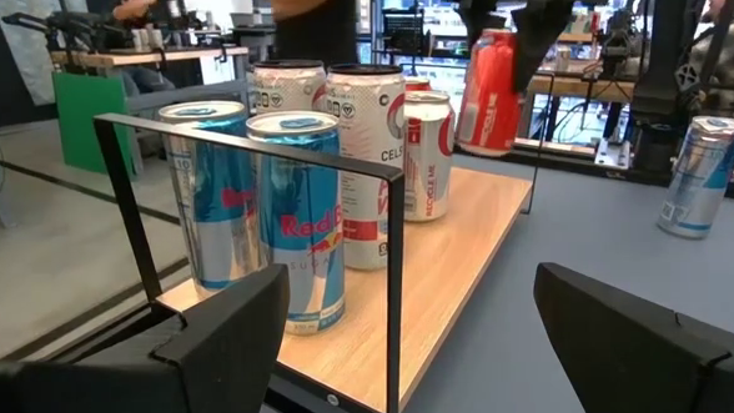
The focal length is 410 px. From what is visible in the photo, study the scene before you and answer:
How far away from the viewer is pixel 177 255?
2074mm

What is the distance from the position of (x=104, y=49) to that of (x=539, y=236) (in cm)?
410.3

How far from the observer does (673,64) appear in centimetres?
55.5

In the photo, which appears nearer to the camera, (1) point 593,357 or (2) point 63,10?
(1) point 593,357

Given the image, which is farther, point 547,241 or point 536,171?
point 536,171

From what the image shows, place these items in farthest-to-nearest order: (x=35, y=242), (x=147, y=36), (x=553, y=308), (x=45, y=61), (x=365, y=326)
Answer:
(x=45, y=61)
(x=147, y=36)
(x=35, y=242)
(x=365, y=326)
(x=553, y=308)

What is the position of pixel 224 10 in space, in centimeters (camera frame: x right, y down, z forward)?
(-161.5, -221.6, 460.3)

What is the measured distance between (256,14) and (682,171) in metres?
5.182

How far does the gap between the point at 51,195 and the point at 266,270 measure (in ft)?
11.964

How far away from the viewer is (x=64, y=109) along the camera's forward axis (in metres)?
3.363

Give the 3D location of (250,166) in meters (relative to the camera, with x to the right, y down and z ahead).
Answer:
(-0.074, -0.025, 0.258)

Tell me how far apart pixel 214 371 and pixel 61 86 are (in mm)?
4166

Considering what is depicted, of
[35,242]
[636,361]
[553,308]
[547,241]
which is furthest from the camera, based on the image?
[35,242]

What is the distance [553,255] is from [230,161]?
363 mm

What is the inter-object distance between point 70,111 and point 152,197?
131.9 cm

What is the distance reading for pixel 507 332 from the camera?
33.3 cm

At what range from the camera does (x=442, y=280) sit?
32.0cm

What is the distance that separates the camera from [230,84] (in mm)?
3841

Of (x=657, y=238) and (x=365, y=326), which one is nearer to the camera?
(x=365, y=326)

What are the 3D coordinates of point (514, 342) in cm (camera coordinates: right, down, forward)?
(12.0, 11.0, 32.3)

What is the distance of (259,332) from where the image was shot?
8.6 cm

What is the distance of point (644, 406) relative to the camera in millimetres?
68

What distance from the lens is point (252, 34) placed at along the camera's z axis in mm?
4618
